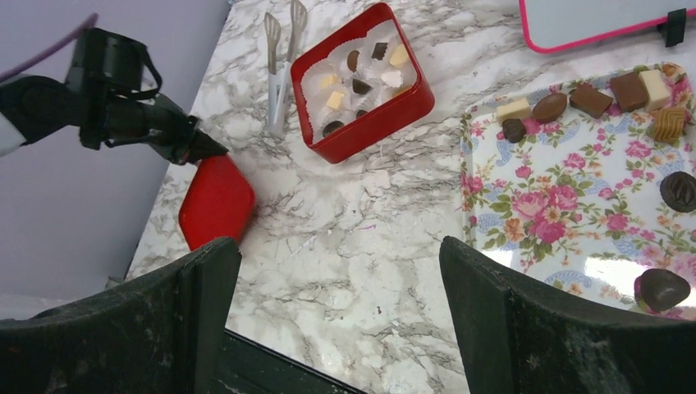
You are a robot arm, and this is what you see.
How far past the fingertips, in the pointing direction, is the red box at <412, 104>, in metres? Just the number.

0.308

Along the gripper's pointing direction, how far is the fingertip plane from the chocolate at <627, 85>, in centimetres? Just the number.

23.1

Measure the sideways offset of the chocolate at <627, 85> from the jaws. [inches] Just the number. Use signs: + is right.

11.1

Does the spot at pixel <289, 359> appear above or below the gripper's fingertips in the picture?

Below.

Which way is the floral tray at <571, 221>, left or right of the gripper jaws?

right

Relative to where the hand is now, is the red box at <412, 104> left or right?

right

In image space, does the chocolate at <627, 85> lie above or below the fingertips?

Above.

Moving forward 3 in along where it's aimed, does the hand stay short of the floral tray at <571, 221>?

Yes.

